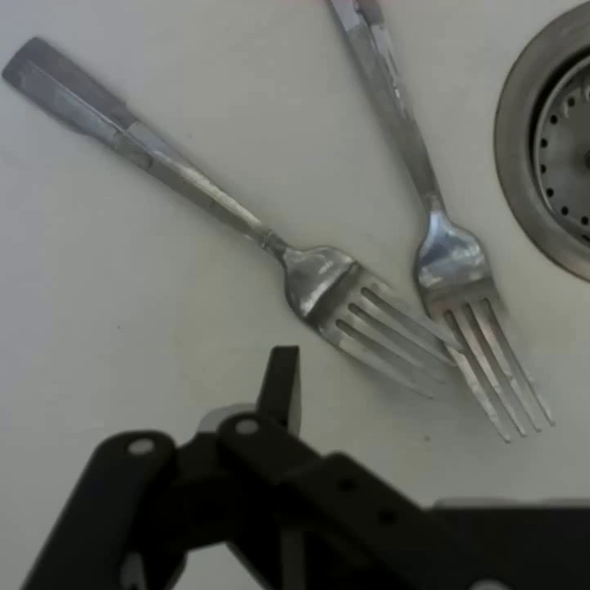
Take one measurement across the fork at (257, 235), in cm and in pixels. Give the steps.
True span ≈ 18.9 cm
Opposite edges: (18, 51), (445, 380)
Apparent span = √((445 − 18)² + (380 − 51)²) = 539 px
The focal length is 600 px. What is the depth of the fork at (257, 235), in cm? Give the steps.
Depth = focal length × true span / apparent span = 600 × 18.9 / 539 = 21.0 cm
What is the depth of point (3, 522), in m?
0.198
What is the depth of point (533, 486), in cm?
20.5
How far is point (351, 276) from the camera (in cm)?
20.8
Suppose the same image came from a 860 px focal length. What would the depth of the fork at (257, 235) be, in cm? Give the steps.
Depth = focal length × true span / apparent span = 860 × 18.9 / 539 = 30.2 cm
